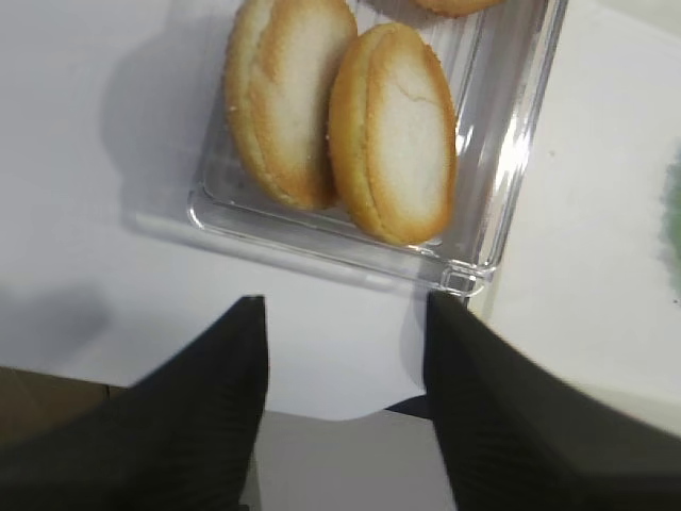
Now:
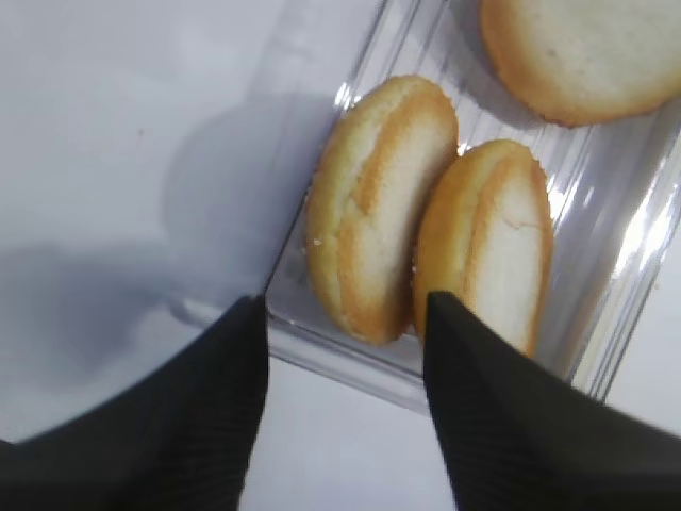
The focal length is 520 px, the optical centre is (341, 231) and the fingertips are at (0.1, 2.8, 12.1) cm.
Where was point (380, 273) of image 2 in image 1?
[298, 142]
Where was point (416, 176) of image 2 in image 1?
[319, 58]
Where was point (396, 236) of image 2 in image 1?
[308, 111]
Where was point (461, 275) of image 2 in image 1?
[362, 128]
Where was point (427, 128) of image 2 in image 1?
[321, 14]
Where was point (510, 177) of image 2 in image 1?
[399, 52]
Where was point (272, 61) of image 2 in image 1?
out of view
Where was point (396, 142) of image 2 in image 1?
[291, 20]
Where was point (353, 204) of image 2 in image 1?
[257, 69]
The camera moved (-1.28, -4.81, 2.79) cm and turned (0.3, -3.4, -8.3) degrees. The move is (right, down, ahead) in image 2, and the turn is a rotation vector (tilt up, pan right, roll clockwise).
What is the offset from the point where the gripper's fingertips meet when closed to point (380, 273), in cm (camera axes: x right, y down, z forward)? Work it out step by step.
In image 1: (298, 142)
Lens distortion: small
Corrected for the turn = (298, 142) rotated by (-0.3, 3.4, 8.3) degrees = (342, 142)
Parallax in y = 142 − 273 = -131 px
Pixels from centre = 142 − 231 = -89 px
Depth = (focal length × move down − pixels from centre × move ahead) / parallax = (520 × (-4.81) − (-89) × 2.79) / (-131) = (-2501.2 − (-248.31)) / (-131) = -2252.89 / (-131) = 17.2 cm
Right of the camera = (x − centre x) × depth / focal length = (380 − 341) × 17.2 / 520 = 1.3 cm
Down from the camera = (y − centre y) × depth / focal length = (273 − 231) × 17.2 / 520 = 1.4 cm
Offset = (right, down, depth) − fingertips = (1.3, 1.4, 17.2) − (0.1, 2.8, 12.1) = (1.2, -1.4, 5.1) cm
Between the fingers? no
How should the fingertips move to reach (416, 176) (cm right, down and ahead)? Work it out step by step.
In image 1: (319, 58)
Lens distortion: small
Corrected for the turn = (319, 58) rotated by (-0.3, 3.4, 8.3) degrees = (375, 62)
Parallax in y = 62 − 176 = -114 px
Pixels from centre = 62 − 231 = -169 px
Depth = (focal length × move down − pixels from centre × move ahead) / parallax = (520 × (-4.81) − (-169) × 2.79) / (-114) = (-2501.2 − (-471.51)) / (-114) = -2029.69 / (-114) = 17.8 cm
Right of the camera = (x − centre x) × depth / focal length = (416 − 341) × 17.8 / 520 = 2.6 cm
Down from the camera = (y − centre y) × depth / focal length = (176 − 231) × 17.8 / 520 = -1.9 cm
Offset = (right, down, depth) − fingertips = (2.6, -1.9, 17.8) − (0.1, 2.8, 12.1) = (2.5, -4.7, 5.7) cm
Between the fingers? no
